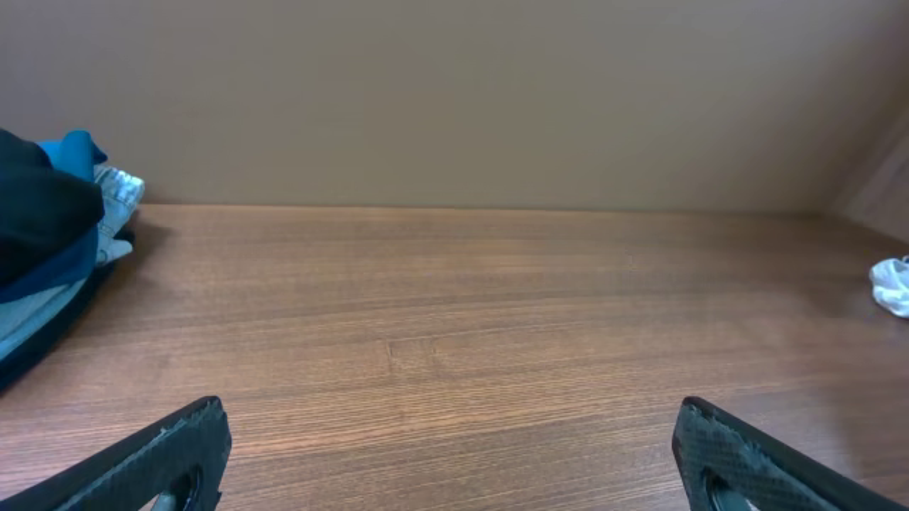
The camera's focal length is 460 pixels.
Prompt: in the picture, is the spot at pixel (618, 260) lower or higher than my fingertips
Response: higher

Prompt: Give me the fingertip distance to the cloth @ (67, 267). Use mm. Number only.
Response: 387

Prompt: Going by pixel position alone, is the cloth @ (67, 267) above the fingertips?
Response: yes

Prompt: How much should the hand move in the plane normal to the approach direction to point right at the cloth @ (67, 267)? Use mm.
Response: left 295 and down 87

